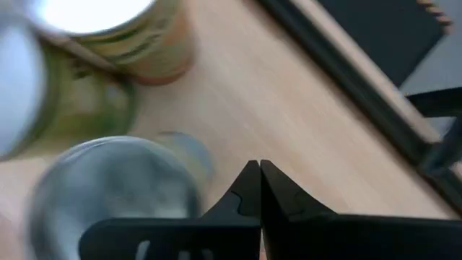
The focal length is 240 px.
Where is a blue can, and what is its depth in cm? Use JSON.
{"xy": [116, 191], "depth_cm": 9.8}
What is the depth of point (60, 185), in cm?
9.7
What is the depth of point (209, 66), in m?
0.19
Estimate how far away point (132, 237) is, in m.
0.04
